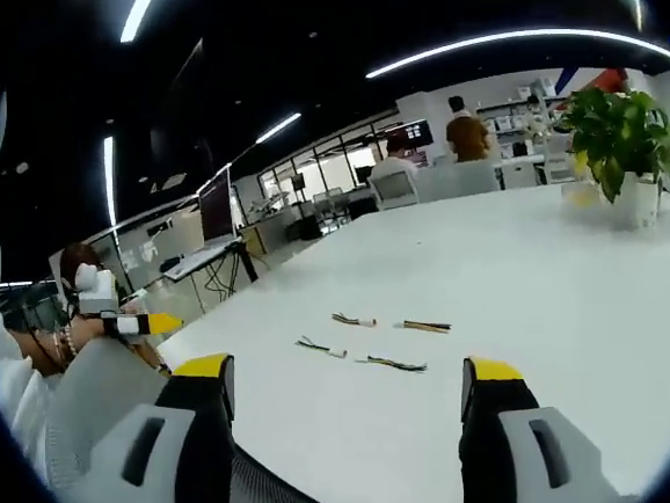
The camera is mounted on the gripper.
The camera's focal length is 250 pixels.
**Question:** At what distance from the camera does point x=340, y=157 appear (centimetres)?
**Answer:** Approx. 583.9 centimetres

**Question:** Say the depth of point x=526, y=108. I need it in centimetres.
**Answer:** Approx. 326.9 centimetres

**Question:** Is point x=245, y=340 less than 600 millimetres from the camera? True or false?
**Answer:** True

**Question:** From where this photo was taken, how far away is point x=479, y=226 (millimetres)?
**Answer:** Approx. 591 millimetres

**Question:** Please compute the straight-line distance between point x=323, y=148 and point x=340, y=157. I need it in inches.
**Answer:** Approx. 18.8 inches

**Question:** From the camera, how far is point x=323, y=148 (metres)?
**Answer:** Approx. 5.858 metres

